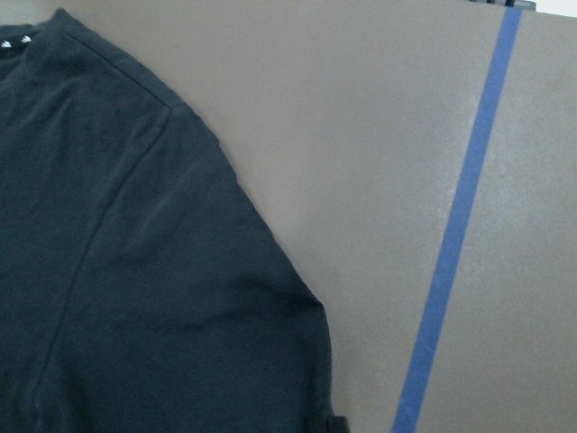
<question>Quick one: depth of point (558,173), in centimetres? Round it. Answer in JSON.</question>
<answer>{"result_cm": 22}</answer>
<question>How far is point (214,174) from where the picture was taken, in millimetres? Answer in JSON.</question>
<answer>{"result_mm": 254}</answer>
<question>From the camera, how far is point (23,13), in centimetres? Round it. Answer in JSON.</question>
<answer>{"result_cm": 34}</answer>
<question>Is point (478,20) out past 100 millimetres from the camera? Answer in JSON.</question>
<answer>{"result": true}</answer>
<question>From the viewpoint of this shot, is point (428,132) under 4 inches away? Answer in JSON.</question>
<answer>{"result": false}</answer>
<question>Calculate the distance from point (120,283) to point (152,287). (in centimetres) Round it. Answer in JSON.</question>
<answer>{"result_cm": 2}</answer>
